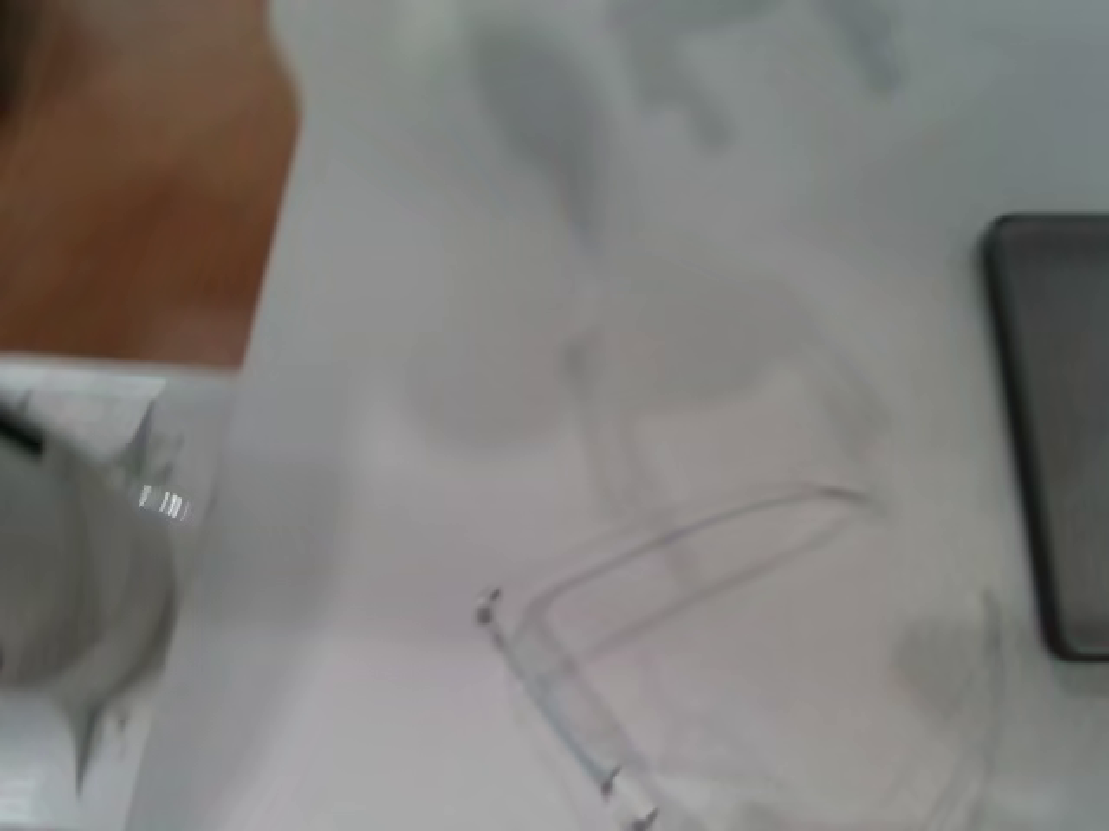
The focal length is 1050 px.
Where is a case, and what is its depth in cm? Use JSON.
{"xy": [1052, 433], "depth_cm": 38.2}
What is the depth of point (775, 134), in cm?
41.6
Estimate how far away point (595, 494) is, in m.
0.376
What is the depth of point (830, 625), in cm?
36.6
